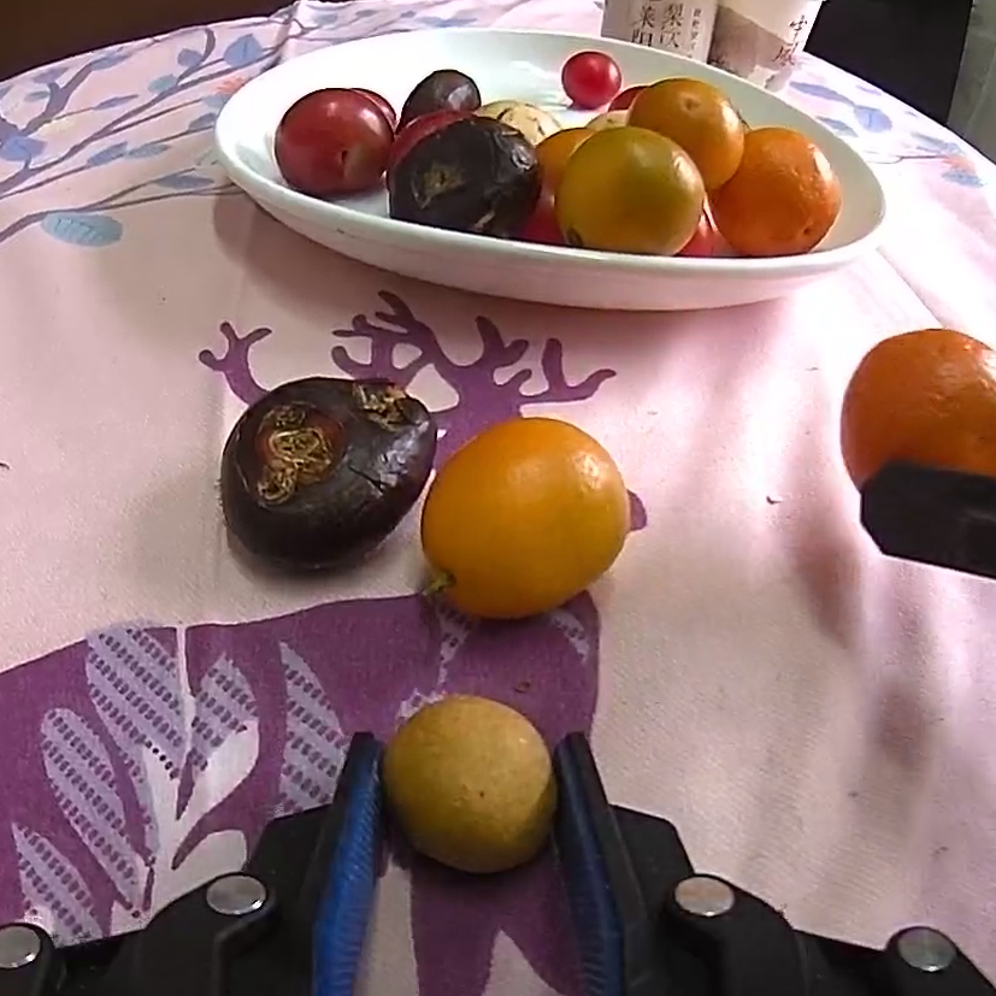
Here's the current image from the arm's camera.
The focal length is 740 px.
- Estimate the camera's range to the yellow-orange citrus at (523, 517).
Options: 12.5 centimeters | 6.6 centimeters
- 12.5 centimeters
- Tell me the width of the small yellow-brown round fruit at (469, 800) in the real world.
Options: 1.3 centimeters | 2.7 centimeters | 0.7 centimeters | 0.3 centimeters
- 2.7 centimeters
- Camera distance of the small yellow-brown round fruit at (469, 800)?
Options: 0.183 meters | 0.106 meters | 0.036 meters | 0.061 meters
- 0.106 meters
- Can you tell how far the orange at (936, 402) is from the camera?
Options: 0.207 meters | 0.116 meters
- 0.116 meters
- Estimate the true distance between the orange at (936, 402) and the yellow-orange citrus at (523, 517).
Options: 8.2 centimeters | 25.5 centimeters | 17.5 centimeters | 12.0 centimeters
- 8.2 centimeters
